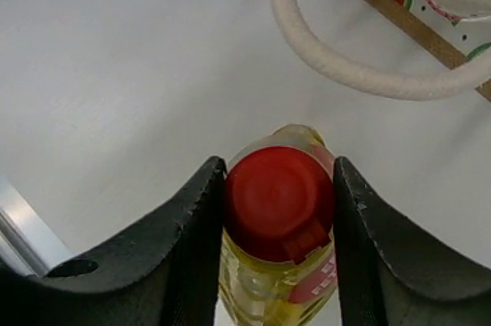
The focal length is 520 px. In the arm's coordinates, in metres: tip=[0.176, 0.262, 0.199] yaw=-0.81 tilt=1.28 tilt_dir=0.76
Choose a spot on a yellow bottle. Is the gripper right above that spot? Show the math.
Yellow bottle: pixel (270, 292)
Going straight down, the gripper lands at: (278, 167)
Offset right in the picture ≈ -0.002 m
Offset up in the picture ≈ -0.033 m
Picture right, in the arm's axes = (cos(yaw), sin(yaw)) = (cos(-0.81), sin(-0.81)) = (0.689, -0.724)
Picture up, in the arm's axes = (-sin(yaw), cos(yaw)) = (0.724, 0.689)
Move = offset right · picture right + offset up · picture up = -0.002 · (0.689, -0.724) + (-0.033) · (0.724, 0.689) = (-0.025, -0.021) m
Goal = tip + move = (0.176, 0.262) + (-0.025, -0.021) = (0.151, 0.241) m
Length of the move = √((-0.025)² + (-0.021)²) = 0.033 m
Lined up (within 0.02 m)? 0.033 ≥ 0.02, so no
